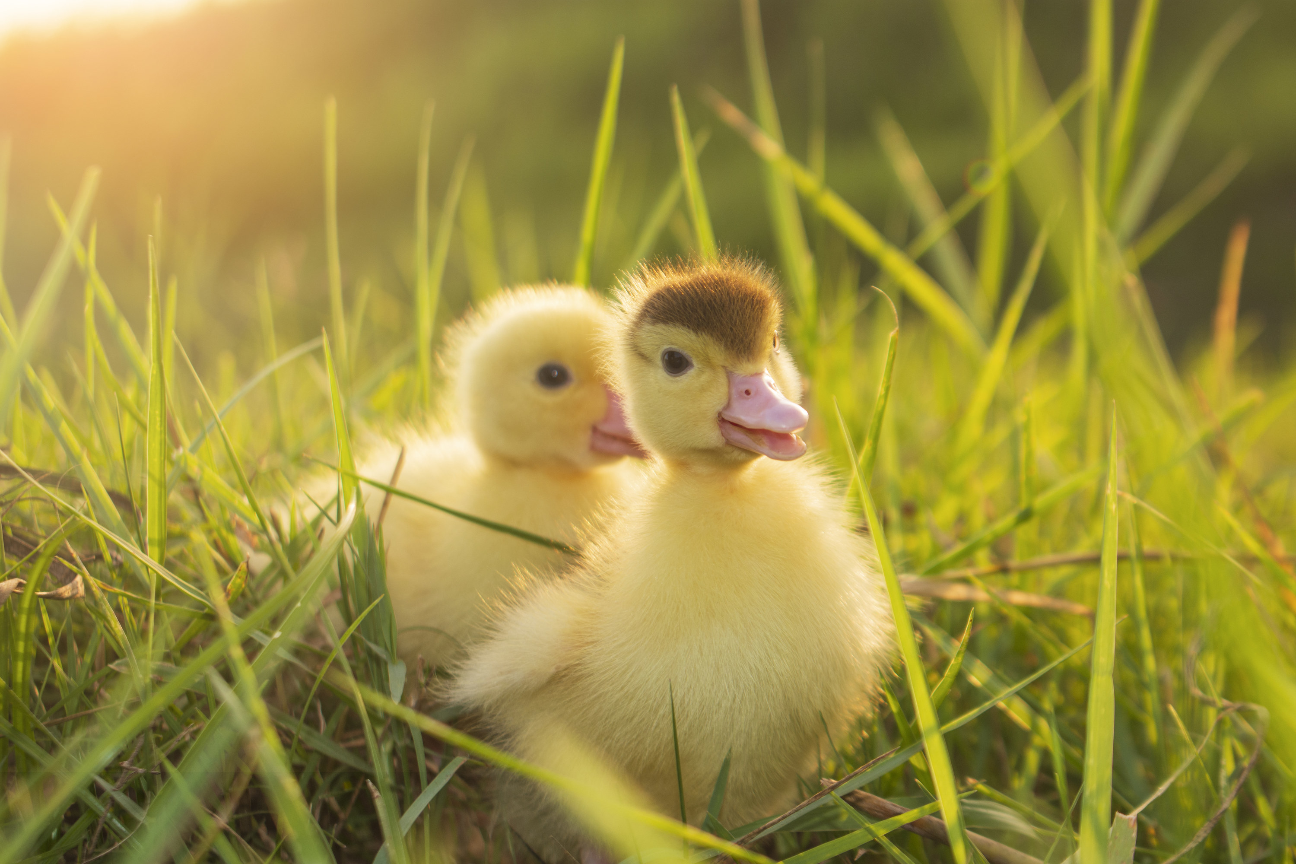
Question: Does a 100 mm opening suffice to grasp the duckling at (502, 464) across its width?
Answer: yes

